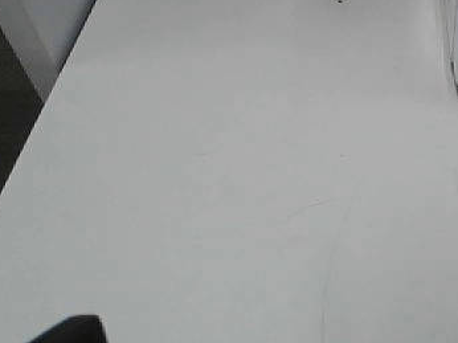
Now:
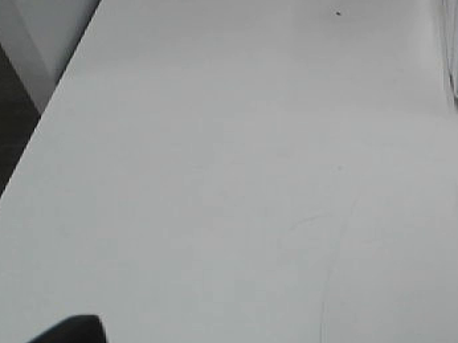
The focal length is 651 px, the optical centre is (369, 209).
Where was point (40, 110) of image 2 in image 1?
[43, 99]
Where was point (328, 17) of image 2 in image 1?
[330, 5]
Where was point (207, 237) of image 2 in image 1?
[210, 224]
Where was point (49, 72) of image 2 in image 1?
[52, 60]
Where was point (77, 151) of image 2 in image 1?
[80, 139]
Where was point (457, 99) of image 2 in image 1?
out of view
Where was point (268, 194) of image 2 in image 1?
[270, 181]
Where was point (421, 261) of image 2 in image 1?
[422, 247]
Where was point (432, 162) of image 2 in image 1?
[433, 149]
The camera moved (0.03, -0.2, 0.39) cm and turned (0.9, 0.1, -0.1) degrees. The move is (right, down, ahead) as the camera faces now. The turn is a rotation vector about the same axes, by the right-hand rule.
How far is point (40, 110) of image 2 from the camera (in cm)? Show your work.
Match in image 1: (43, 99)
Lens distortion: small
Corrected for the turn = (43, 99) rotated by (-0.9, -0.1, 0.1) degrees = (43, 109)
Shift in x = 43 - 40 = 3 px, too small to triangulate
Depth ≈ 60.8 cm
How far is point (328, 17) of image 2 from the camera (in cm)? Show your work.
Match in image 1: (330, 5)
Lens distortion: small
Corrected for the turn = (330, 5) rotated by (-0.9, -0.1, 0.1) degrees = (329, 16)
Shift in x = 329 - 328 = 1 px, too small to triangulate
Depth ≈ 63.8 cm
